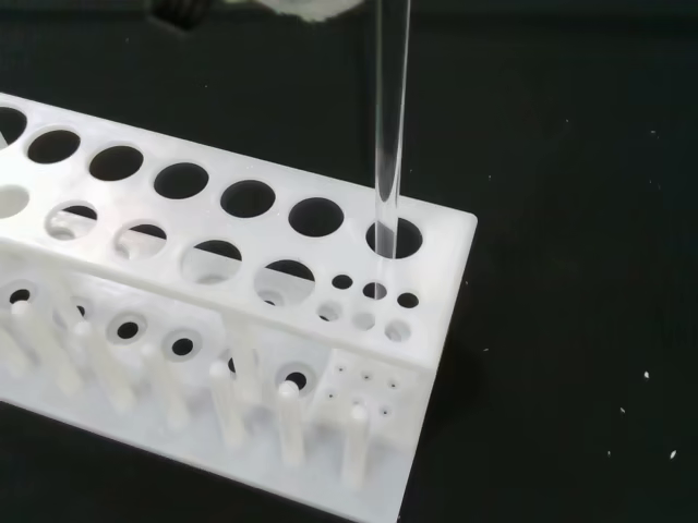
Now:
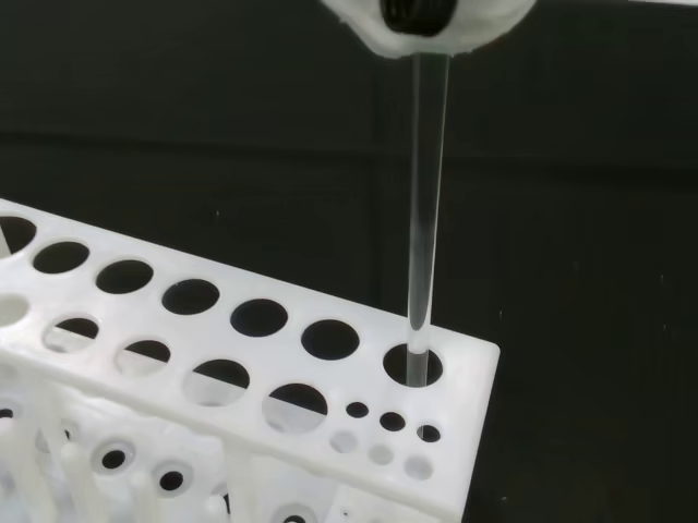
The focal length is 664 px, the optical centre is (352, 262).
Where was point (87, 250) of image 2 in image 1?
[78, 137]
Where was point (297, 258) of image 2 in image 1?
[287, 132]
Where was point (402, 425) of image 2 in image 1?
[384, 294]
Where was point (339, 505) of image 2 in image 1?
[334, 362]
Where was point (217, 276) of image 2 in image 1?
[205, 159]
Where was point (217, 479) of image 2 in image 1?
[224, 344]
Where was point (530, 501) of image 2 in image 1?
[509, 352]
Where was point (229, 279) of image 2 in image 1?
[217, 162]
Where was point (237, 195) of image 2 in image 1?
[224, 68]
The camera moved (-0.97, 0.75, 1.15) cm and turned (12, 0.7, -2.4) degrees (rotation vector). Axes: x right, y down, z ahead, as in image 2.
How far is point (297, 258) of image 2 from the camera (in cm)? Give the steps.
Match in image 1: (287, 132)
Lens distortion: small
Corrected for the turn = (287, 132) rotated by (-12, -0.7, 2.4) degrees = (283, 270)
Parallax in x = 283 - 297 = -14 px
Pixels from centre = 283 - 352 = -69 px
Depth = (focal length * move right - pixels from centre * move ahead) / parallax = (664 * (-0.97) - (-69) * 1.15) / (-14) = (-644.08 - (-79.35)) / (-14) = -564.73 / (-14) = 40.3 cm
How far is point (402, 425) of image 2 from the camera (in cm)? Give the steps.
Match in image 1: (384, 294)
Lens distortion: small
Corrected for the turn = (384, 294) rotated by (-12, -0.7, 2.4) degrees = (372, 438)
Parallax in x = 372 - 402 = -30 px
Pixels from centre = 372 - 352 = 20 px
Depth = (focal length * move right - pixels from centre * move ahead) / parallax = (664 * (-0.97) - 20 * 1.15) / (-30) = (-644.08 - 23) / (-30) = -667.08 / (-30) = 22.2 cm
